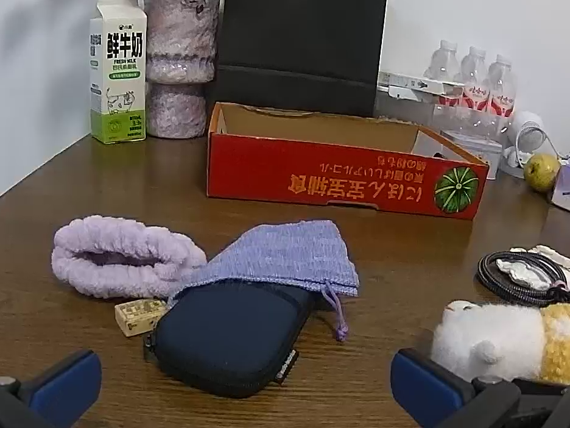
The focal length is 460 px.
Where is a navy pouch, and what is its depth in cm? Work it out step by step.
Location: (226, 339)
Edges: (171, 309), (295, 354)
Size in pixels = sqrt((295 - 171)^2 + (354 - 309)^2) = 132 px
True size ≈ 7.3 cm
Distance from the camera = focal length * true size / size in pixels = 460 * 7.3 / 132 = 25.4 cm
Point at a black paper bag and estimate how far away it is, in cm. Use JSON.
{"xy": [301, 33], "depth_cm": 64.8}
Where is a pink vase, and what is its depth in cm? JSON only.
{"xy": [182, 22], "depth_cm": 63.3}
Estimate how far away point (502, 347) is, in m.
0.210
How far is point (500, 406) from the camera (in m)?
0.080
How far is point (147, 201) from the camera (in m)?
0.470
